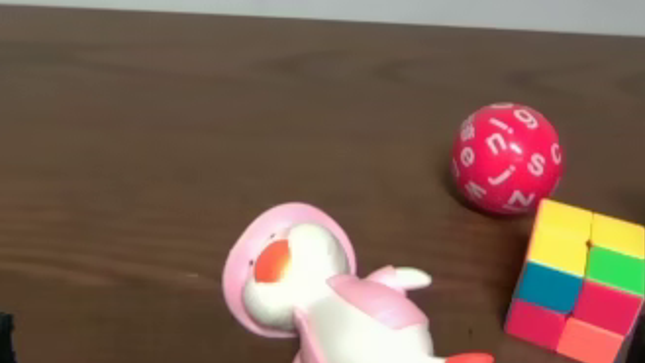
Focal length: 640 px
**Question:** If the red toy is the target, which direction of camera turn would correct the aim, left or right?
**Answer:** right

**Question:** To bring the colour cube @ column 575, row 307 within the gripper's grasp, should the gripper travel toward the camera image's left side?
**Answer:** no

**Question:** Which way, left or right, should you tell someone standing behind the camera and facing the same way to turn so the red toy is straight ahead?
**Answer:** right

